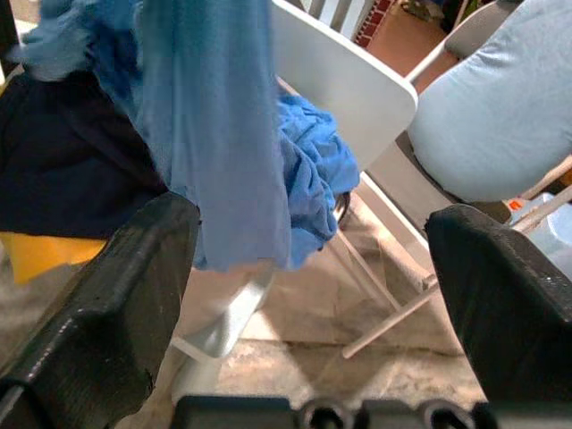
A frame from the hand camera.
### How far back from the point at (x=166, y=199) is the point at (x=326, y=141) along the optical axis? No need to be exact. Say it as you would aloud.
Thirty centimetres.

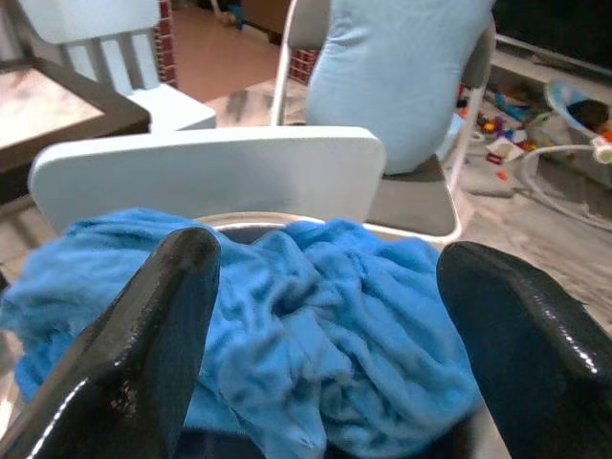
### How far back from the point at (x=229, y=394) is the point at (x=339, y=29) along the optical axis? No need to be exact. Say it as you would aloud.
Fifty-seven centimetres.

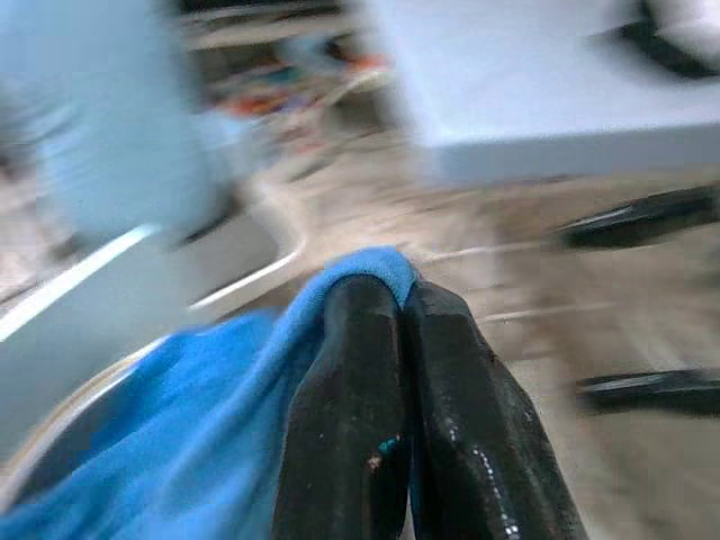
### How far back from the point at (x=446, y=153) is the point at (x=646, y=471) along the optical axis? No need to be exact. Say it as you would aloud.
Fifty centimetres.

